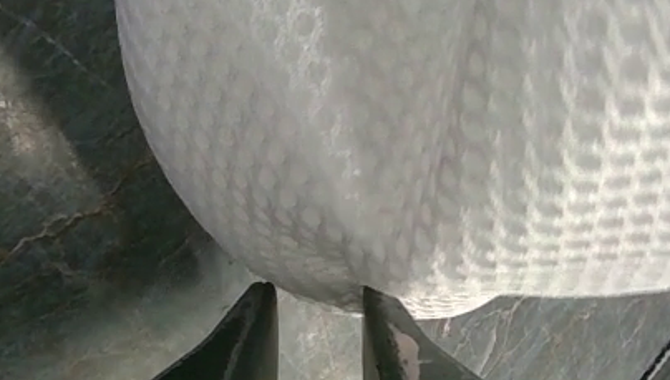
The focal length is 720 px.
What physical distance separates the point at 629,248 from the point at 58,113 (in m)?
0.095

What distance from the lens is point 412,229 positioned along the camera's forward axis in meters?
0.123

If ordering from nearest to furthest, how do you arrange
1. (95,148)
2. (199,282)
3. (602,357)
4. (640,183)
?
1. (640,183)
2. (95,148)
3. (199,282)
4. (602,357)

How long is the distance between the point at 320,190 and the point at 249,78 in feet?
0.072

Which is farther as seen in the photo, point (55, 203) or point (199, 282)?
point (199, 282)

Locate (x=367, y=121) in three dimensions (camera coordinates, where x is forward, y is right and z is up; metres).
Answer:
(0.113, 0.005, 0.011)

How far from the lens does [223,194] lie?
0.125 metres

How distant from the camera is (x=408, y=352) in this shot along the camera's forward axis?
0.334ft

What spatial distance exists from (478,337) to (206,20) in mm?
168

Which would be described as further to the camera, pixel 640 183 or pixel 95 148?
pixel 95 148

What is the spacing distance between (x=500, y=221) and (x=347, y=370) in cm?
9.5

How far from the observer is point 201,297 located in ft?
0.495

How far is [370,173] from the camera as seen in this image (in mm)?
118

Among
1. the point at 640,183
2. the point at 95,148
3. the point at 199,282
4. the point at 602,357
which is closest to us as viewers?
the point at 640,183

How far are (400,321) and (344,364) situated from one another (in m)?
0.079

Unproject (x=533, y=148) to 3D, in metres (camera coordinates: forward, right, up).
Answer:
(0.104, 0.029, 0.006)

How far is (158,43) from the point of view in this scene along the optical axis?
114 mm

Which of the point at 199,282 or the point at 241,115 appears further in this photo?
the point at 199,282

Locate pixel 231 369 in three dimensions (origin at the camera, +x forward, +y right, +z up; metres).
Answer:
(0.096, -0.014, -0.024)

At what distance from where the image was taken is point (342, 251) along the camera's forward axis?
5.03 inches

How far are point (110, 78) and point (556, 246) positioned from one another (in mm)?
80

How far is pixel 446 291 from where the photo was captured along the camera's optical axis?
132 millimetres

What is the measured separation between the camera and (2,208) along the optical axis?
116 millimetres
